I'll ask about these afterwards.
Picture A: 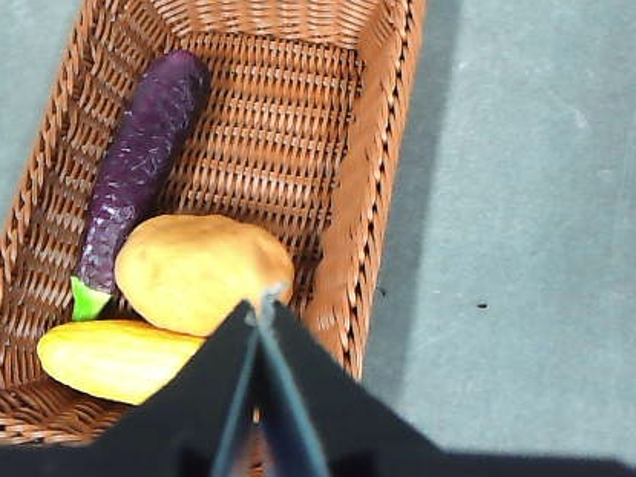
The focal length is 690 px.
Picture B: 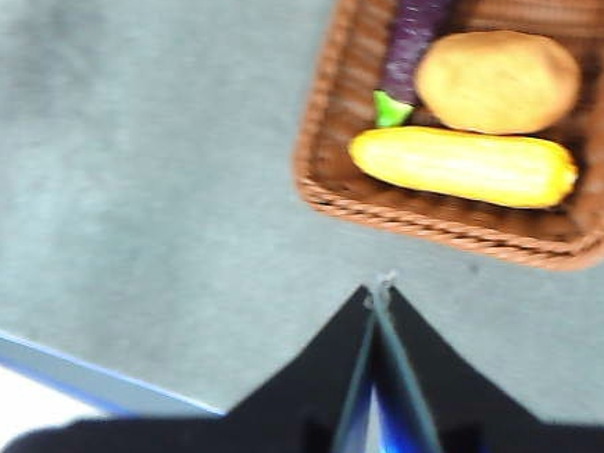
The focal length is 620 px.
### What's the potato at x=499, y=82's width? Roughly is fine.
56 mm

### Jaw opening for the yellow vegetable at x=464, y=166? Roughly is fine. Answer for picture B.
37 mm

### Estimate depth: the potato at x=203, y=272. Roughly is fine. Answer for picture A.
325 mm

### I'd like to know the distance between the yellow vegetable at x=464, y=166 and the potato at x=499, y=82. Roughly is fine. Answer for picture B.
50 mm

